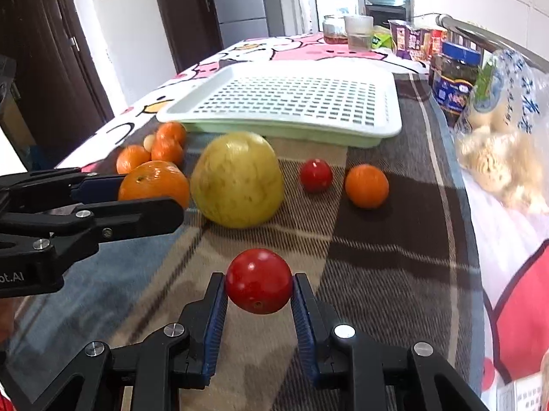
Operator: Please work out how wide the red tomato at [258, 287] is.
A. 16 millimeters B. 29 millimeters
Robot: B
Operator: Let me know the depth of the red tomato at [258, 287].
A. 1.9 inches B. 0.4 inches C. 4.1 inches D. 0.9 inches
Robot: C
